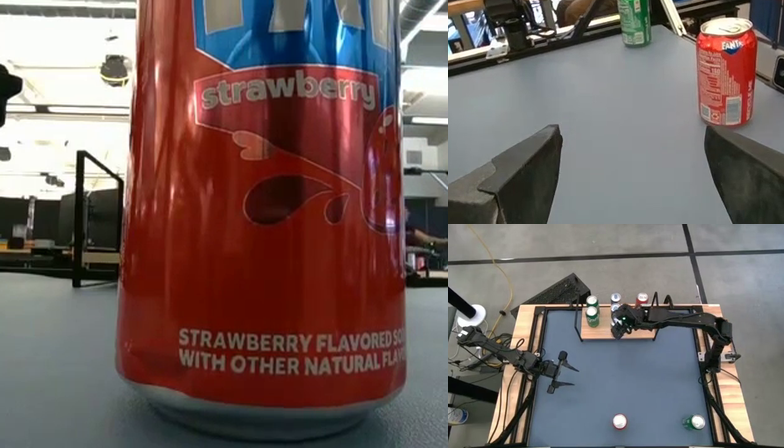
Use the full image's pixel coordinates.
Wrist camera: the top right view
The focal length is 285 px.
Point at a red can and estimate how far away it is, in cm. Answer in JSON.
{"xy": [727, 68], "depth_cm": 31.5}
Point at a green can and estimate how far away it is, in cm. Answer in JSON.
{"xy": [632, 15], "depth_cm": 59.8}
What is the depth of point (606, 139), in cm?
38.0
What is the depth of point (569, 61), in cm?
64.1
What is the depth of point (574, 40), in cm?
71.5
